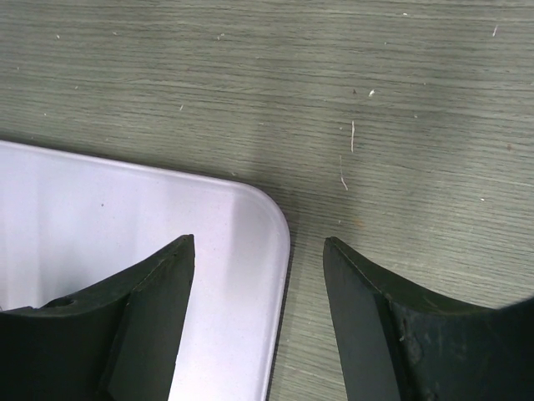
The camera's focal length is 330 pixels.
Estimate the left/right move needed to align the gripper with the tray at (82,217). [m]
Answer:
left: 0.13
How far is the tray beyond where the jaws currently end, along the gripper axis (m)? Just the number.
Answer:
0.06
